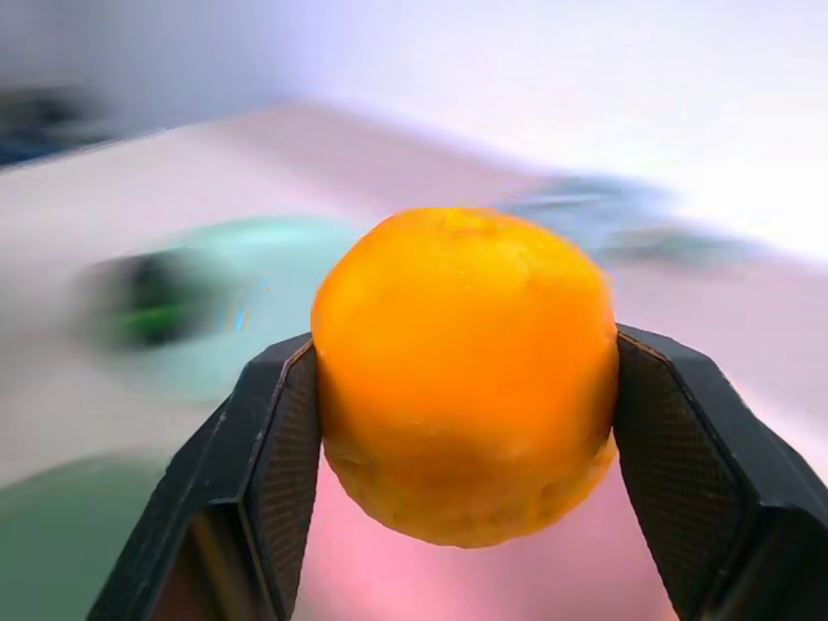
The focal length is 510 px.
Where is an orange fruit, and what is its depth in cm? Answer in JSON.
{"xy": [463, 322], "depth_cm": 7.9}
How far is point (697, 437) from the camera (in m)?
0.065
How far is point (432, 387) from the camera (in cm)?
7.8
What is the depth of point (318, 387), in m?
0.089
